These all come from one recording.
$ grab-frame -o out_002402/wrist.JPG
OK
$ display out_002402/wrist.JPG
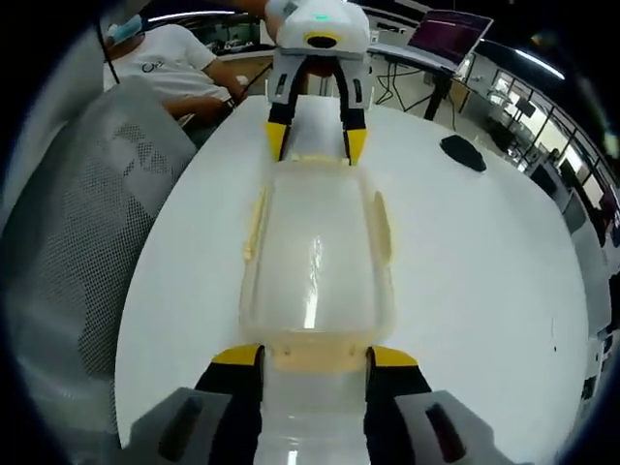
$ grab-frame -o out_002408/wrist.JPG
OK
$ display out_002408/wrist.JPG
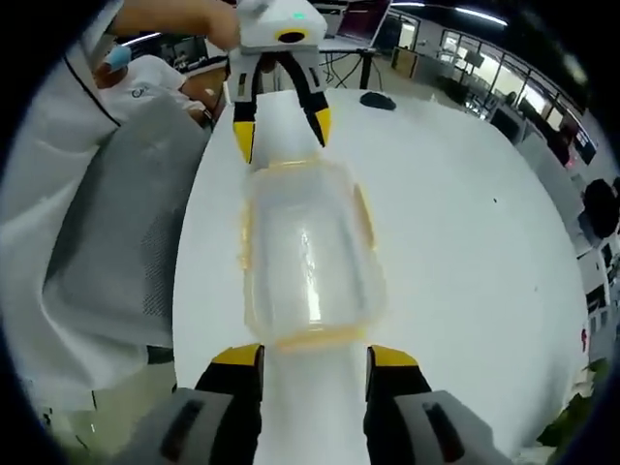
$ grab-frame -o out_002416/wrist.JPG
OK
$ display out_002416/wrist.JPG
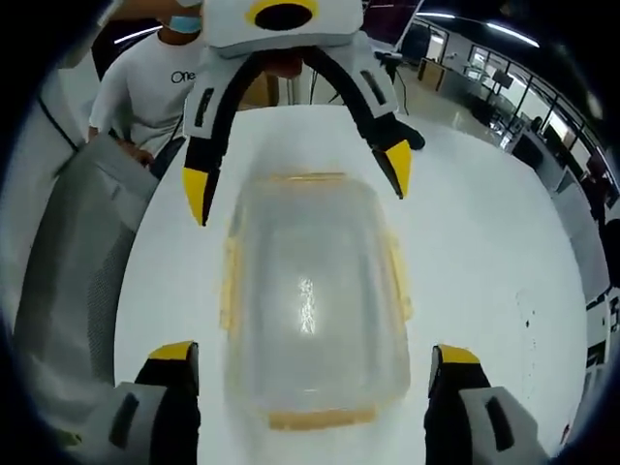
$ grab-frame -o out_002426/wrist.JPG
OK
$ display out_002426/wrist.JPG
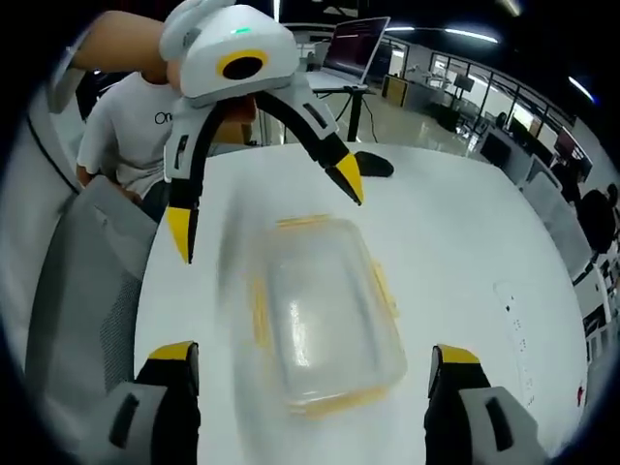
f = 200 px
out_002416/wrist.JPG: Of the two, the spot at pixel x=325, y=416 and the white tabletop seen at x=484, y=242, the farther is the white tabletop seen at x=484, y=242.
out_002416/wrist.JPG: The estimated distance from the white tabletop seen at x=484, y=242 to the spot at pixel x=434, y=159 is 7.2 inches.
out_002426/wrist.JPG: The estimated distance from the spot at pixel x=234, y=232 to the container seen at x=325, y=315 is 7.2 inches.
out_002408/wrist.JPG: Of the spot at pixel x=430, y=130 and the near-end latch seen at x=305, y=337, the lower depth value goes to the near-end latch seen at x=305, y=337.
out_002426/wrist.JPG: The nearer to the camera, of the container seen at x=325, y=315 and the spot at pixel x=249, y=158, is the container seen at x=325, y=315.
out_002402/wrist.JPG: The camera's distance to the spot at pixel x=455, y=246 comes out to 7.1 inches.
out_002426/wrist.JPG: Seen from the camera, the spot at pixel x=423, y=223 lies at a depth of 12.7 inches.
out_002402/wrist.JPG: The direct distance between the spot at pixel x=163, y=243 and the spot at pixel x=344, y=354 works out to 7.3 inches.
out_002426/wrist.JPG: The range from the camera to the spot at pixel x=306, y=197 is 13.6 inches.
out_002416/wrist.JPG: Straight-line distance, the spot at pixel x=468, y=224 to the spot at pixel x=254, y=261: 12.0 inches.
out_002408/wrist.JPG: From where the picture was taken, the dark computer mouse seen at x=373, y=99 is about 16.8 inches away.
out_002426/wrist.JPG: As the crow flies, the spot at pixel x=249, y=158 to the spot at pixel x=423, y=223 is 15.6 inches.
